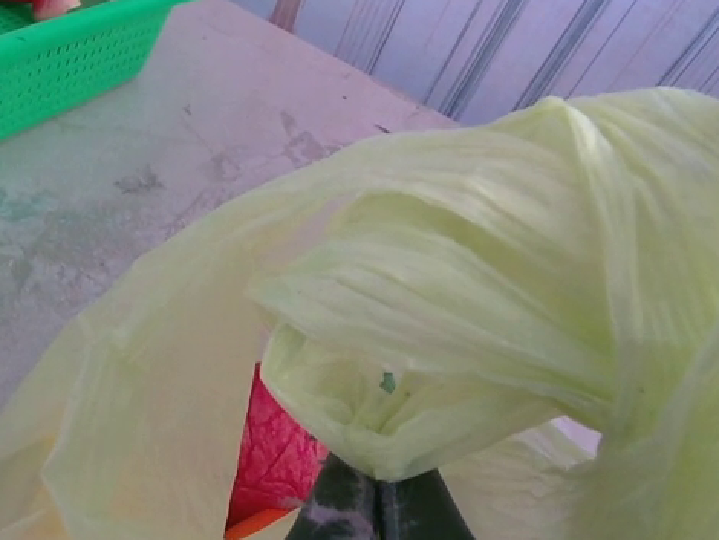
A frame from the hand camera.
From where this photo was taken, how far away is pixel 143,91 in centimetres? Answer: ~45.7 centimeters.
Checking: how far is the thin translucent yellow-green plastic bag at pixel 496,268 from my camera right now in centimetres? Answer: ~9.5 centimeters.
What's the depth to pixel 66,37 in centimetres? Answer: ~30.5 centimeters.
